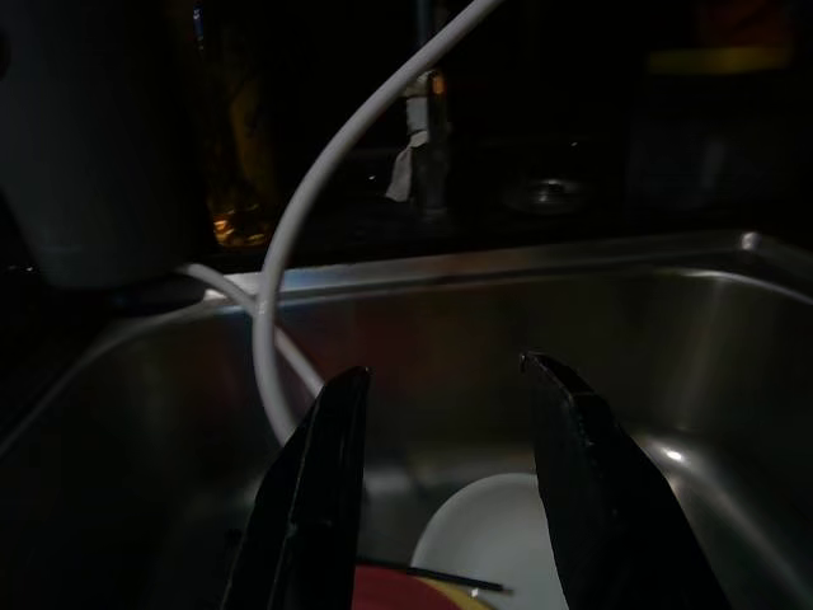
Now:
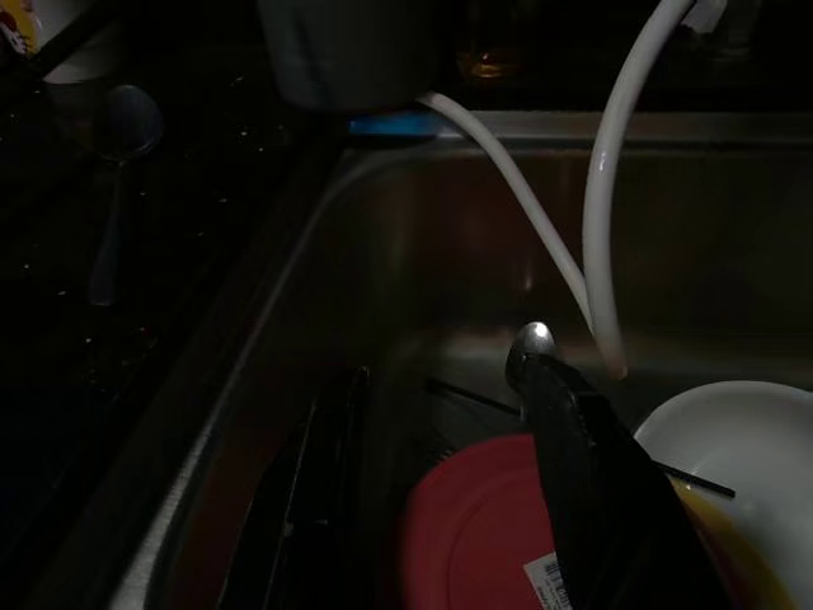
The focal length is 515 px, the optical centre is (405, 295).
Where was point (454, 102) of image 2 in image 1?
[211, 268]
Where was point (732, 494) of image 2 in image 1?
[506, 592]
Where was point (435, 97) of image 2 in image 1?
[192, 266]
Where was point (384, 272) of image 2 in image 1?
[159, 431]
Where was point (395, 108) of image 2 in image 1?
[155, 280]
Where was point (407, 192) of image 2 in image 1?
[173, 351]
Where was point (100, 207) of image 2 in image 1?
out of view
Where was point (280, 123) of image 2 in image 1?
[36, 304]
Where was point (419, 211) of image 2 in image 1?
[189, 367]
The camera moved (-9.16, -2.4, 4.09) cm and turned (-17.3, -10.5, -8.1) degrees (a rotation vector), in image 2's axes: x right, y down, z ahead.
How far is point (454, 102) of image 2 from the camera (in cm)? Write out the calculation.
Same point in image 1: (211, 268)
Lens distortion: small
With the camera's turn undone = (211, 268) rotated by (17.3, 10.5, 8.1) degrees = (321, 88)
Parallax in x = 321 − 454 = -133 px
Pixels from centre = 321 − 405 = -84 px
Depth = (focal length × move right − pixels from centre × move ahead) ÷ parallax = (515 × (-9.16) − (-84) × 4.09) ÷ (-133) = (-4717.4 − (-343.56)) ÷ (-133) = -4373.84 ÷ (-133) = 32.9 cm
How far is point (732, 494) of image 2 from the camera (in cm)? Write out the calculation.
Same point in image 1: (506, 592)
Lens distortion: small
With the camera's turn undone = (506, 592) rotated by (17.3, 10.5, 8.1) degrees = (560, 435)
Parallax in x = 560 − 732 = -172 px
Pixels from centre = 560 − 405 = 155 px
Depth = (focal length × move right − pixels from centre × move ahead) ÷ parallax = (515 × (-9.16) − 155 × 4.09) ÷ (-172) = (-4717.4 − 633.95) ÷ (-172) = -5351.35 ÷ (-172) = 31.1 cm
